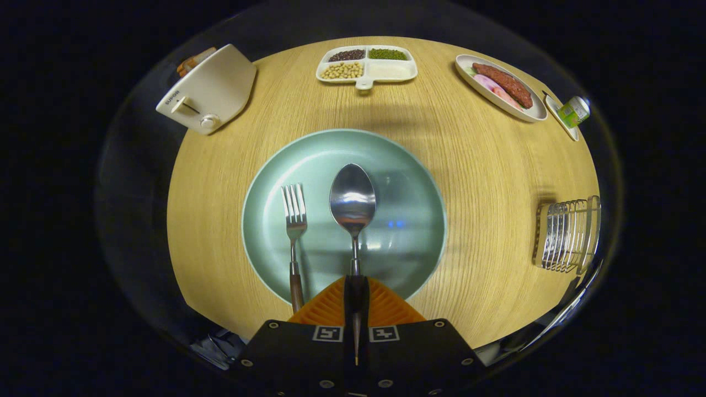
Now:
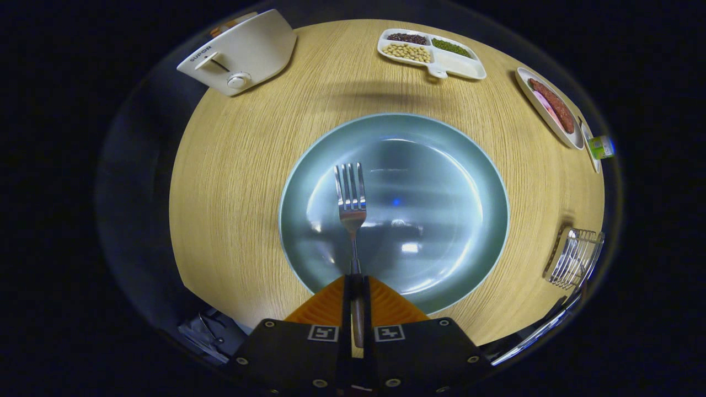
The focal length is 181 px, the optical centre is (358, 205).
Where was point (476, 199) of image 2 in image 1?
[414, 195]
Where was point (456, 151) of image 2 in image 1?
[386, 155]
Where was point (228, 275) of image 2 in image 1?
[219, 290]
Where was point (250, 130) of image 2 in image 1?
[223, 165]
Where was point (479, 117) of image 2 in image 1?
[413, 116]
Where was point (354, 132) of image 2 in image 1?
[291, 156]
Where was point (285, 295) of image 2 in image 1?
[263, 303]
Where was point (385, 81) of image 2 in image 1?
[323, 104]
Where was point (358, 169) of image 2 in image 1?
[300, 187]
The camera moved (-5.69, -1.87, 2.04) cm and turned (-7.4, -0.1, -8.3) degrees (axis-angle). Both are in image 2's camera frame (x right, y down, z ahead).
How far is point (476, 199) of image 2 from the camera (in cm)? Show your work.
Match in image 1: (414, 195)
Lens distortion: too large to triangulate
Estimated depth ≈ 15.0 cm
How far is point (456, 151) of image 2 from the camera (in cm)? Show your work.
Match in image 1: (386, 155)
Lens distortion: too large to triangulate
Estimated depth ≈ 14.5 cm
